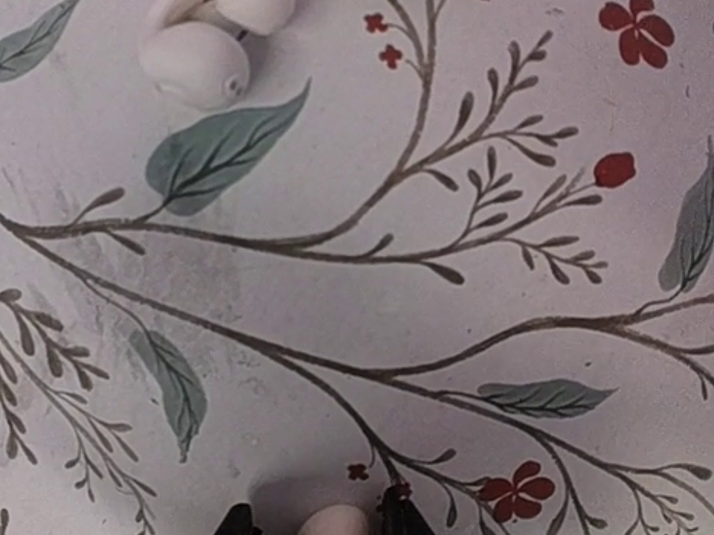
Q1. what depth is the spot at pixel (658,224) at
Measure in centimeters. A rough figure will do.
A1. 9

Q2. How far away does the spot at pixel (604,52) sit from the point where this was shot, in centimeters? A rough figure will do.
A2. 9

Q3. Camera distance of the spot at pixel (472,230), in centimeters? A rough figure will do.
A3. 9

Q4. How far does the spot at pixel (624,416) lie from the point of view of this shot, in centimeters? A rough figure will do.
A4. 10

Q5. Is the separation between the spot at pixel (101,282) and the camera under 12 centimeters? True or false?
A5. true

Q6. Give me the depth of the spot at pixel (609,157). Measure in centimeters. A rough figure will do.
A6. 9

